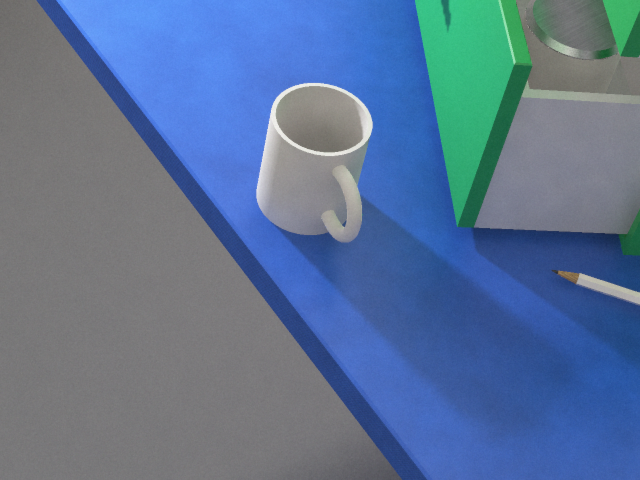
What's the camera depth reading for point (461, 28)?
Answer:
roughly 101.6 cm
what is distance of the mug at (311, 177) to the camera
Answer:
roughly 94.8 cm
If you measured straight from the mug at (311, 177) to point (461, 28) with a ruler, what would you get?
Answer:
roughly 16.6 cm
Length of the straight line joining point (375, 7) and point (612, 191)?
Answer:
roughly 27.9 cm
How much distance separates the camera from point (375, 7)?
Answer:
roughly 116.3 cm
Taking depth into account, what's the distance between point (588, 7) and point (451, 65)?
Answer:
roughly 10.5 cm
